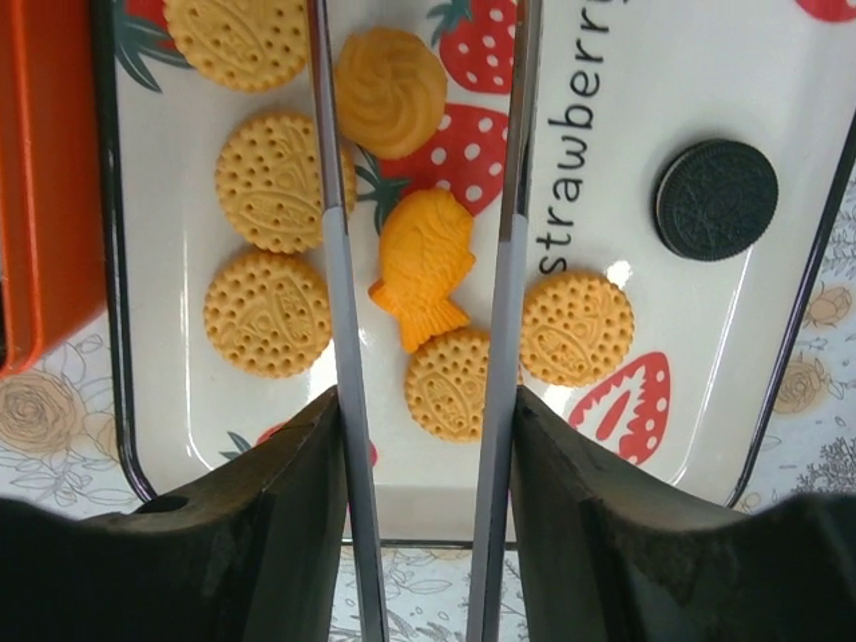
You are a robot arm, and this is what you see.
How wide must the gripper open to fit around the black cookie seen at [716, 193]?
Around 47 mm across.

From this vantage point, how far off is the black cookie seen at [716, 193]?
Depth: 216 mm.

